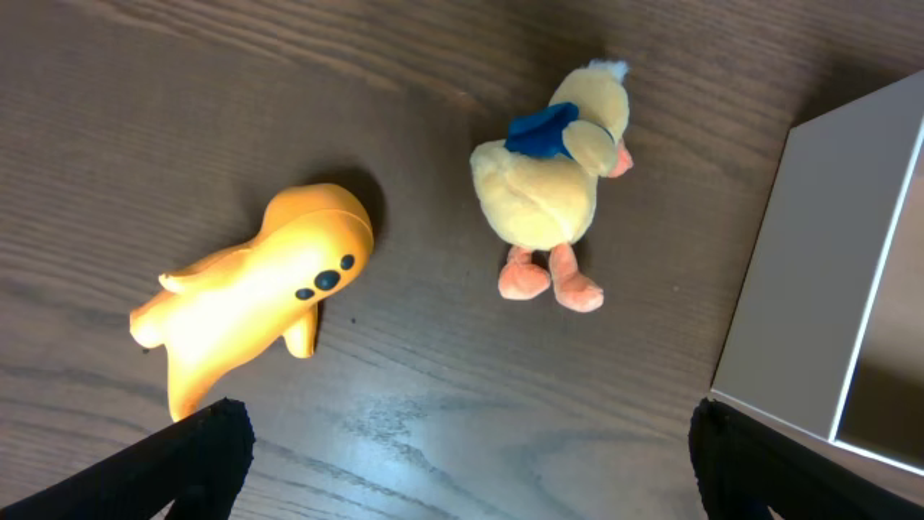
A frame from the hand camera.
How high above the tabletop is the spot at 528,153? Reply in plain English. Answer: Measured up from the tabletop, the spot at 528,153 is at 2.1 in.
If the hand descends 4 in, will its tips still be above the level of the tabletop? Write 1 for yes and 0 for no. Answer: 1
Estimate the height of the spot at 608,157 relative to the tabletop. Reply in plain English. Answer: Measured up from the tabletop, the spot at 608,157 is at 2.9 in.
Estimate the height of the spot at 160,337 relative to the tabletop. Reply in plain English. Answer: The spot at 160,337 is 2.2 in above the tabletop.
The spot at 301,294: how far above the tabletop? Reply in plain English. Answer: The spot at 301,294 is 2.2 in above the tabletop.
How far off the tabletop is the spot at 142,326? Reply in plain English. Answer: Measured up from the tabletop, the spot at 142,326 is at 2.2 in.
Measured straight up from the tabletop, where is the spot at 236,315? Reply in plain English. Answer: The spot at 236,315 is 2.4 in above the tabletop.
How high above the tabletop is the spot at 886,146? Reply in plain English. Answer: Measured up from the tabletop, the spot at 886,146 is at 3.4 in.
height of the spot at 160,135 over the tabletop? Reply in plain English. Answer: Measured up from the tabletop, the spot at 160,135 is at 0.0 in.
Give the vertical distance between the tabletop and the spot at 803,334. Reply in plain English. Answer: Measured up from the tabletop, the spot at 803,334 is at 2.5 in.
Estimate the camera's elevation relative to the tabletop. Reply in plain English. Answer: The lens's height over the tabletop is 12.2 in.
